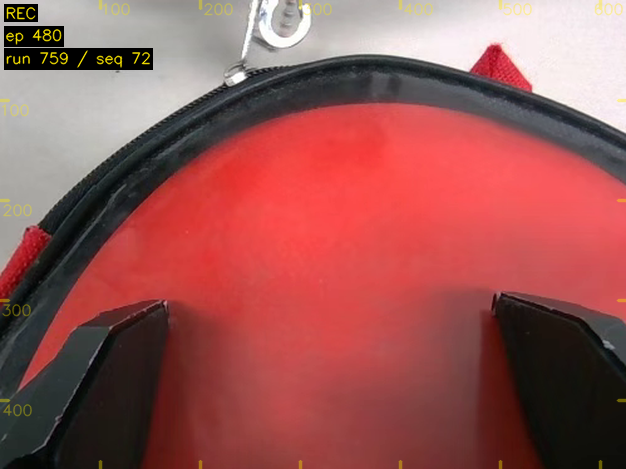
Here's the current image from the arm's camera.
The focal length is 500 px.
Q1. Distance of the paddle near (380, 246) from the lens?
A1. 113 millimetres

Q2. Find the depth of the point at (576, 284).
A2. 112 millimetres

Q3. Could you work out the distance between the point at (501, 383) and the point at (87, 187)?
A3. 97 millimetres

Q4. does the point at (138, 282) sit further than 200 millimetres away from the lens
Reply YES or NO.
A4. NO

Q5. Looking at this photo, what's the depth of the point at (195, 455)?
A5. 88 millimetres

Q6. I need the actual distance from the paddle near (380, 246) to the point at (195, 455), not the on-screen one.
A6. 59 millimetres

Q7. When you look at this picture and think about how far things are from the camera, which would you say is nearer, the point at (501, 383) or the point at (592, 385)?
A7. the point at (592, 385)

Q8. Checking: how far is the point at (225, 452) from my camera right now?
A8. 89 millimetres

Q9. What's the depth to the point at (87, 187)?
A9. 108 millimetres

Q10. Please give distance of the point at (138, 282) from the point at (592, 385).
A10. 84 millimetres

